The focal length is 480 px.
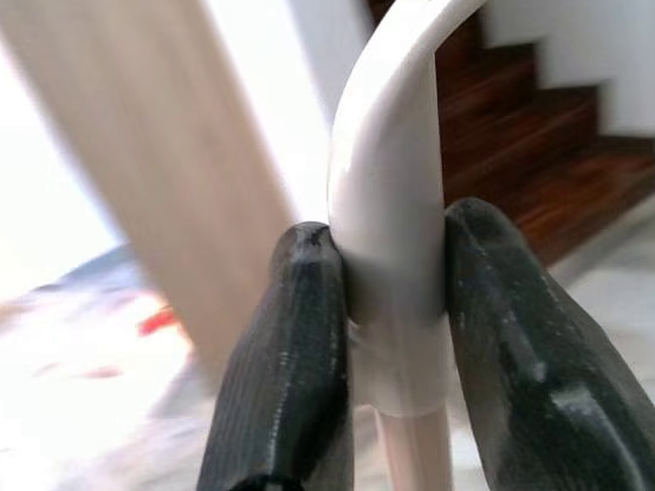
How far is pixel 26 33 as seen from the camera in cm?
99.0

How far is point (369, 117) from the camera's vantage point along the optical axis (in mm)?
70

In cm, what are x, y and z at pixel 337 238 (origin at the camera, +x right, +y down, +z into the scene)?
(0.2, -0.1, 8.2)

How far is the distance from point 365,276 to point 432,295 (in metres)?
0.01

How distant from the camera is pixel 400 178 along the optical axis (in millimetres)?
74

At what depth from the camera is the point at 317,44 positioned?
0.86 m

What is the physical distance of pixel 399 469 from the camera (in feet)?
0.39

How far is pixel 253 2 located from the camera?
90.9 centimetres

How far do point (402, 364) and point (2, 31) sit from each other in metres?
1.20

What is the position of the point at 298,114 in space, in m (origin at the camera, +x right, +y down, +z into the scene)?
(-0.058, -0.262, 0.955)

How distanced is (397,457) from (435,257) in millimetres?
58

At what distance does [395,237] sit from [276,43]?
0.92 m

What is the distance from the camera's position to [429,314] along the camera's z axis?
0.09m

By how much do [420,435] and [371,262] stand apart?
0.05 m

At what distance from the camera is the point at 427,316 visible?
9.0 cm

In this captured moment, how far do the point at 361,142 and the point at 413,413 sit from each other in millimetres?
64

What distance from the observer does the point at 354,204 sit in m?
0.08

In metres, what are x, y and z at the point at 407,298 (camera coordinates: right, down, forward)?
(0.015, 0.010, 0.086)
